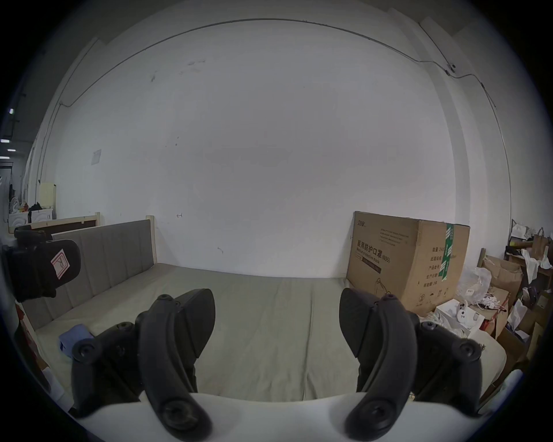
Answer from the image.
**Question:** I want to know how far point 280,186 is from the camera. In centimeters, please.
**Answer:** 106.0 centimeters

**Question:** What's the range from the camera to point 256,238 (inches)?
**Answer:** 42.9 inches

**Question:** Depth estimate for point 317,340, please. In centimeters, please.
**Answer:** 50.5 centimeters

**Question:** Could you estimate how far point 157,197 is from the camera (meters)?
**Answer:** 1.052 meters

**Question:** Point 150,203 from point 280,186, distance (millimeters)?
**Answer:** 1040 millimeters

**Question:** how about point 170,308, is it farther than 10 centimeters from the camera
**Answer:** no

